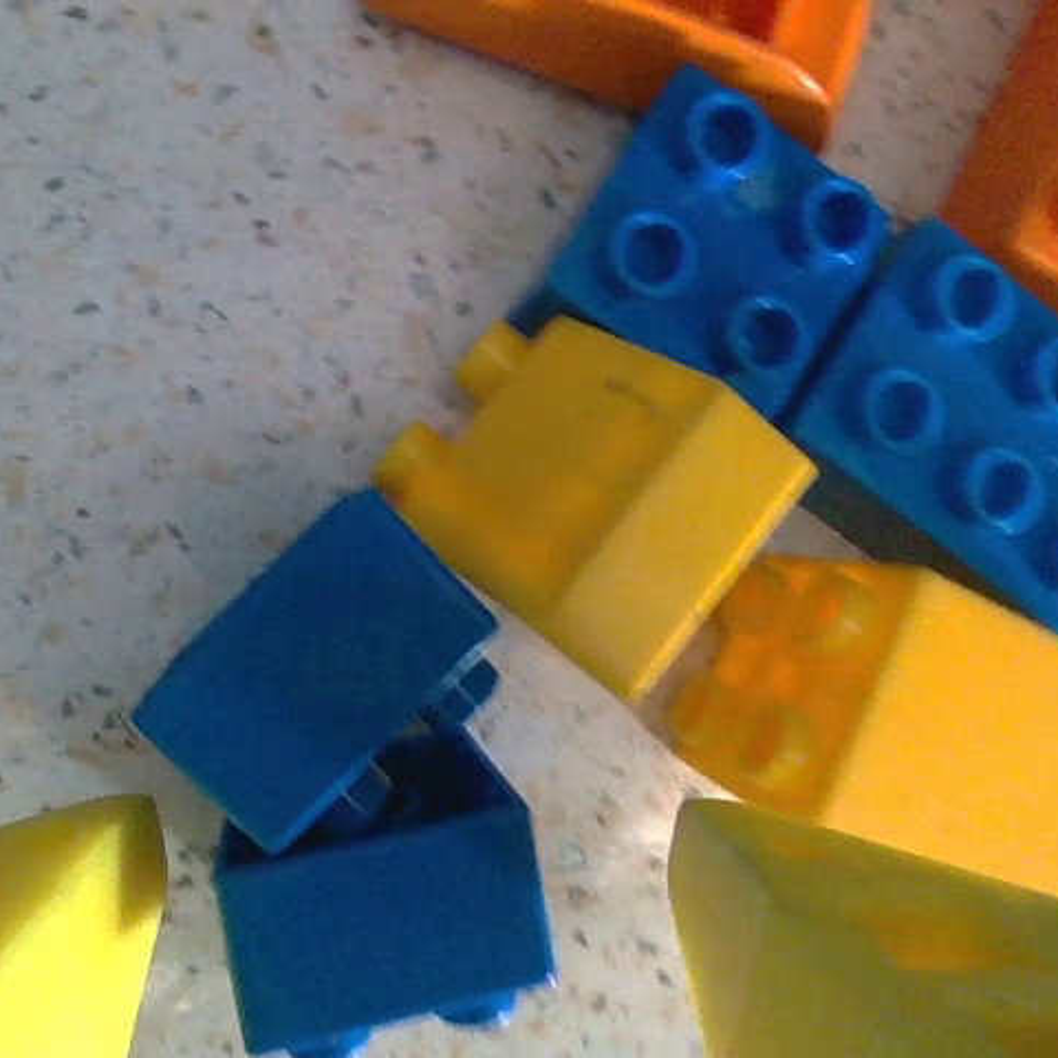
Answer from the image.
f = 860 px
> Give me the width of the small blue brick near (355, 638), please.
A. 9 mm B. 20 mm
B
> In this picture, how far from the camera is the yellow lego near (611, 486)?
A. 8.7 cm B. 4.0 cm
A
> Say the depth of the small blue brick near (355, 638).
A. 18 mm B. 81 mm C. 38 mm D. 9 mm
B
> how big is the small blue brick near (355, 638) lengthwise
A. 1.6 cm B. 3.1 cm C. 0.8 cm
B
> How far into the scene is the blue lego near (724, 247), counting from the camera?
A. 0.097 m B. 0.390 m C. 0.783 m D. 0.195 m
A
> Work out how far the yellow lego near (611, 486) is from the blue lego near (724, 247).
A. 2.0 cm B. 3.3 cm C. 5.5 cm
B
